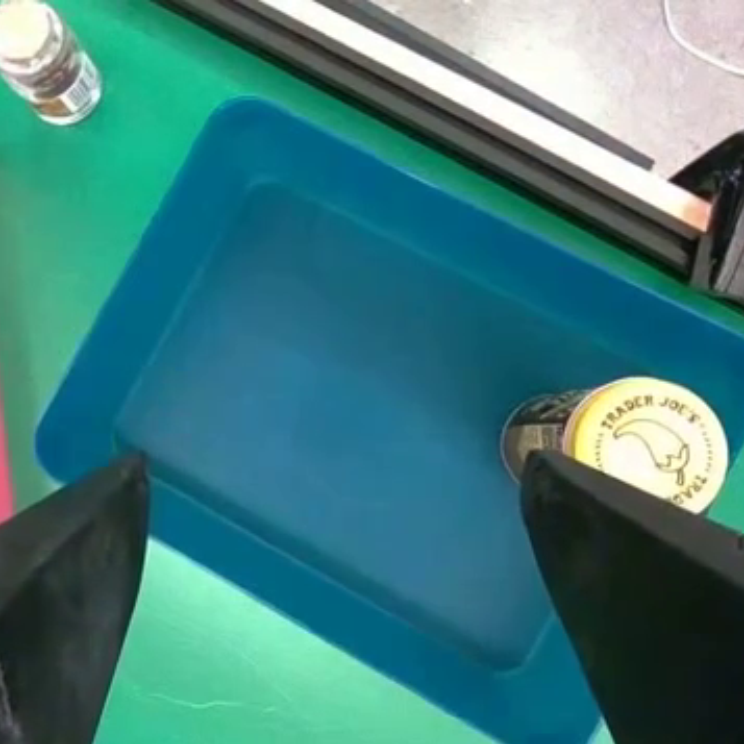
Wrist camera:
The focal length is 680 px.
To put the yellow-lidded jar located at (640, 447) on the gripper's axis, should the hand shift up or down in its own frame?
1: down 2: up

1

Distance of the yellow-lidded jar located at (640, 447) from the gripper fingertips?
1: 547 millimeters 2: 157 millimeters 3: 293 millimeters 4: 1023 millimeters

2

